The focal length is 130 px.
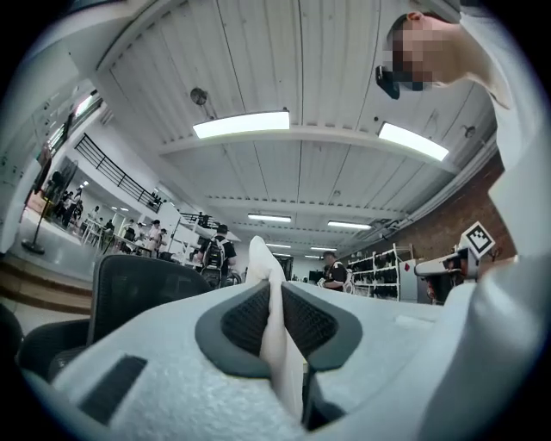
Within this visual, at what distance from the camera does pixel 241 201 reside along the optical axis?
10.995 feet

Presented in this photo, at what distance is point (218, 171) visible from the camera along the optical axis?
2.49 meters

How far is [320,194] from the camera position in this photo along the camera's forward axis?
8.961 feet

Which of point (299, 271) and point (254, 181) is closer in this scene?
point (254, 181)

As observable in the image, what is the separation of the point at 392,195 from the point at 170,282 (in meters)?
3.58

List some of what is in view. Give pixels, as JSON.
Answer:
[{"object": "cushion", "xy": [263, 257]}]

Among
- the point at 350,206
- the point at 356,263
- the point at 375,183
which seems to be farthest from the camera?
the point at 356,263

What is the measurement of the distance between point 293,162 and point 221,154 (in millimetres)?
1258

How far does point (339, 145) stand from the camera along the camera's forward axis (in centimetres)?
161.9

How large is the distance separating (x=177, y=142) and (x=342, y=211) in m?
3.75

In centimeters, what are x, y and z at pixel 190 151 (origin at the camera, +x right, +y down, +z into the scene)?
(-157.0, -122.9, 200.2)

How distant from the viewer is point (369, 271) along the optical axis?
3385 mm

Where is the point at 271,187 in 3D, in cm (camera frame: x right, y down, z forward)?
(-8.3, -65.2, 276.7)

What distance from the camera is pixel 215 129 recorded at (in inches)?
49.44

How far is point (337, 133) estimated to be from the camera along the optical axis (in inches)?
52.51

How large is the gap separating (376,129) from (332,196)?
165.2 cm

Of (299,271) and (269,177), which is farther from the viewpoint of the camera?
(299,271)

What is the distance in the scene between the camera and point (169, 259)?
2114 mm
